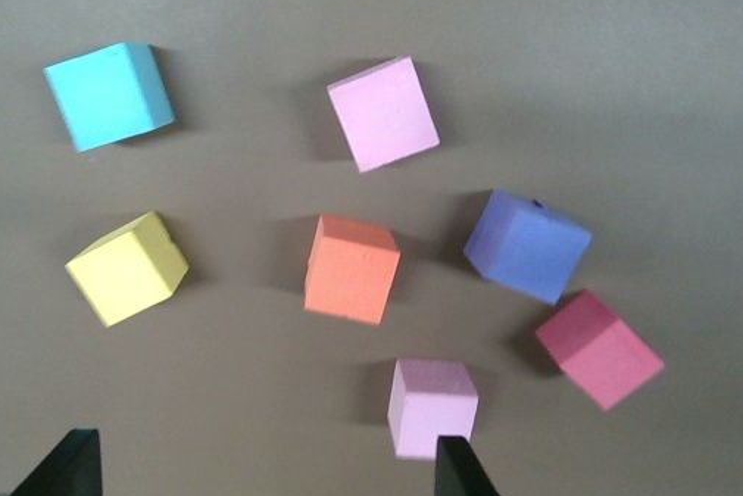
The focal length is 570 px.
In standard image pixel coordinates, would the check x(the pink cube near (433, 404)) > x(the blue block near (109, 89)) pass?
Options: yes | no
yes
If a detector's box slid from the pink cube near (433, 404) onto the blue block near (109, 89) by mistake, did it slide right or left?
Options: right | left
left
